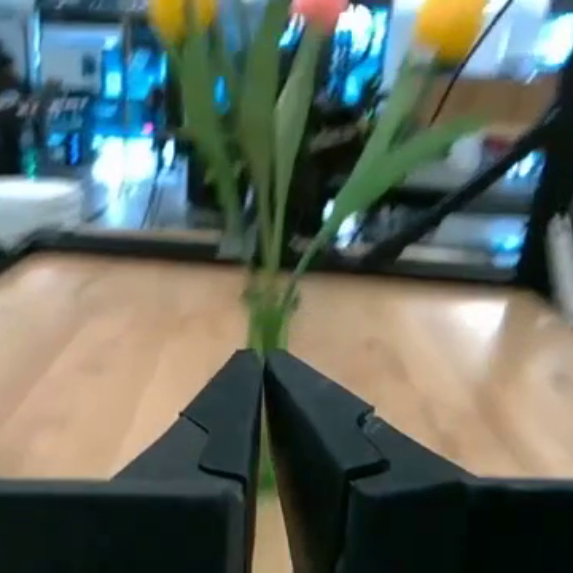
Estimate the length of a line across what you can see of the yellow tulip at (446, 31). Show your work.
Real size ~ 3.1 cm
Opposite edges: (416, 31), (478, 31)
Apparent size = 478 - 416 = 62 px
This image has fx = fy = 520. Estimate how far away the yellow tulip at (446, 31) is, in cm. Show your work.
Distance from the camera = focal length * real size / apparent size = 520 * 3.1 / 62 = 26.0 cm
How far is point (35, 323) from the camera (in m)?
0.554
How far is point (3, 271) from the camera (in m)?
0.700
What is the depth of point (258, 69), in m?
0.242
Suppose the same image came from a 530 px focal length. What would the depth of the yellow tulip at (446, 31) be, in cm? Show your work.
Distance from the camera = focal length * real size / apparent size = 530 * 3.1 / 62 = 26.5 cm
